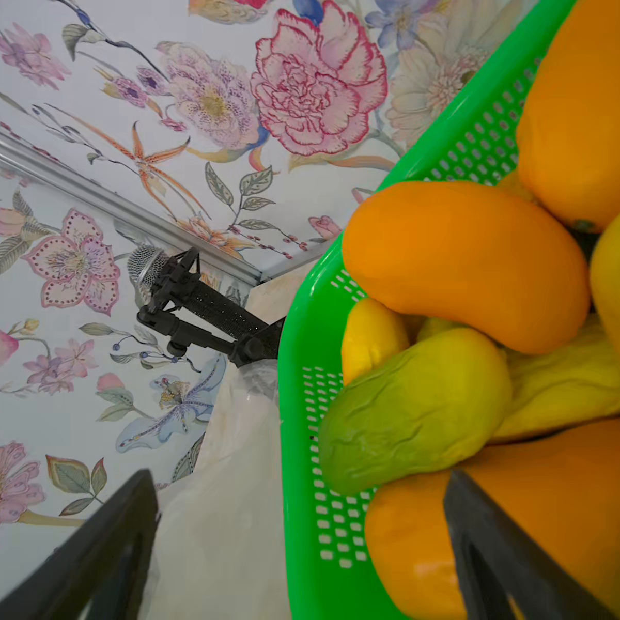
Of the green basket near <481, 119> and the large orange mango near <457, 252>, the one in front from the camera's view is the large orange mango.
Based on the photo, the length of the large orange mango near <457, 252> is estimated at 13.0 centimeters.
